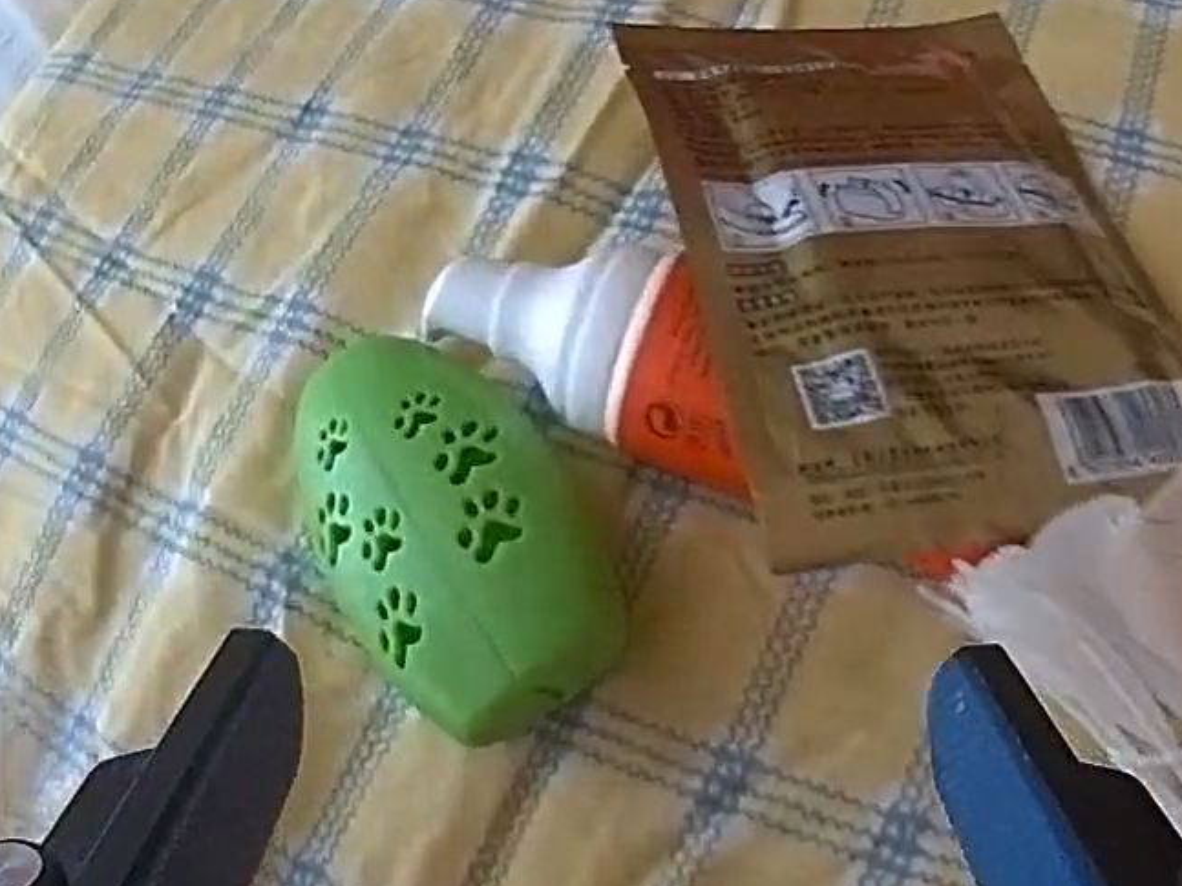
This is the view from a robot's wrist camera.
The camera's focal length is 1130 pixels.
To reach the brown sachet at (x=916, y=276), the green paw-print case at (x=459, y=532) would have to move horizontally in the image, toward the right.
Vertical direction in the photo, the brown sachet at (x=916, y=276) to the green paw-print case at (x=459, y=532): down.
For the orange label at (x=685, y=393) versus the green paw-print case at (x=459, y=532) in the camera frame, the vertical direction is up.
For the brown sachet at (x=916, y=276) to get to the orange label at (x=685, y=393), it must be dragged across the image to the left.
